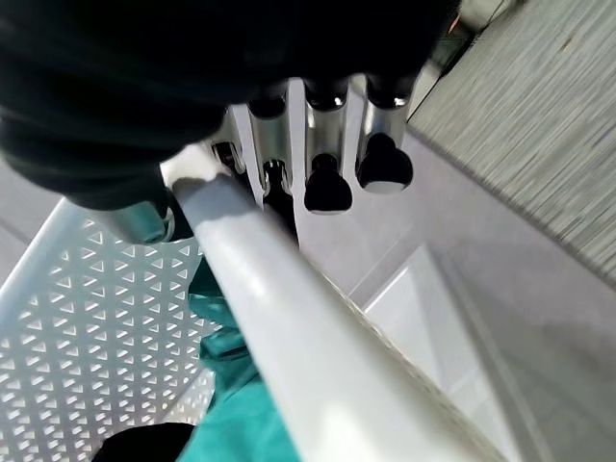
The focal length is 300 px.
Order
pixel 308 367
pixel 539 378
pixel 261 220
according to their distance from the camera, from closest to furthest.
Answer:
pixel 308 367 → pixel 261 220 → pixel 539 378

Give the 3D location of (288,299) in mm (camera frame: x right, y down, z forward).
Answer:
(-1, 13, 70)

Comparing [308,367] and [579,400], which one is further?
[579,400]

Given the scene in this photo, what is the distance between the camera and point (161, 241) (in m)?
0.10

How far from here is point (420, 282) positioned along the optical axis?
0.39 meters

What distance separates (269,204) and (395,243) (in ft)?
1.21

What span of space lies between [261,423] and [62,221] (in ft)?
0.41

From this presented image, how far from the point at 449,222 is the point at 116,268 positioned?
41.3cm

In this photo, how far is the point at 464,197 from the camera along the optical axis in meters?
0.42

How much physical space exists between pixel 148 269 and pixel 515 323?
48.3cm

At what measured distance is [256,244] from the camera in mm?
80

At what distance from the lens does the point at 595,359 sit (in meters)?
0.41

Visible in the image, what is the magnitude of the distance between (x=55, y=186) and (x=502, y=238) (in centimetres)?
48.4

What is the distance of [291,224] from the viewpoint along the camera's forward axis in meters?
0.12

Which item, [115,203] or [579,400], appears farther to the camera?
[579,400]

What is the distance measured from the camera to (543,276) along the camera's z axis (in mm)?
412

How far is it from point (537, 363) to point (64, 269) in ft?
1.70

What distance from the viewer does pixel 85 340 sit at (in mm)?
160

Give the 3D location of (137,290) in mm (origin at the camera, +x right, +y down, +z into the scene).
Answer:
(-82, 24, 159)

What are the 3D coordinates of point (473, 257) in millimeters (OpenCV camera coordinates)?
(251, 17, 427)

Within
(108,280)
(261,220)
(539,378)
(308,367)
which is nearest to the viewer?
(308,367)

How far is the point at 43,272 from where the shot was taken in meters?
0.13

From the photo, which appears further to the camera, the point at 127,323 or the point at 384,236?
the point at 384,236
